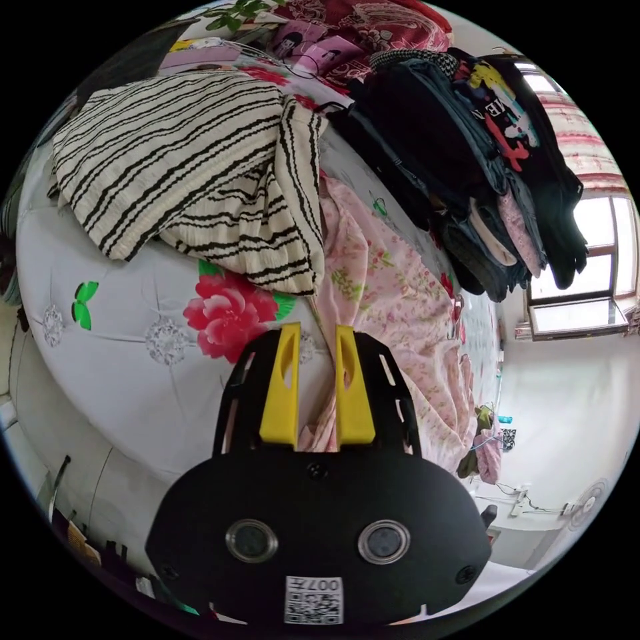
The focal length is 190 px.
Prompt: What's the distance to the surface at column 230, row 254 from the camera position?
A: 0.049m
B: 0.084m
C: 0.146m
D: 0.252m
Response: C

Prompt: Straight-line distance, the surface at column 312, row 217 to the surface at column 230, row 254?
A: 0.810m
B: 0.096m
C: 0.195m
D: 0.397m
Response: B

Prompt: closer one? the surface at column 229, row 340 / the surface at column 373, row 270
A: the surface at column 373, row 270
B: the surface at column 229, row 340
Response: B

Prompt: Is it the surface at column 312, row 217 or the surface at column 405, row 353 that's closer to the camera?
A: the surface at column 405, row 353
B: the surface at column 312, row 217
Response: B

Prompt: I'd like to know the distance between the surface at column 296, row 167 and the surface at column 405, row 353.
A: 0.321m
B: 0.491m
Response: A

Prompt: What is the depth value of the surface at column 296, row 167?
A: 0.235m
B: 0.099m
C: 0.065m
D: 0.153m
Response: D

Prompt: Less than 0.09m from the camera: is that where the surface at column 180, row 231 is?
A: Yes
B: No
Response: B

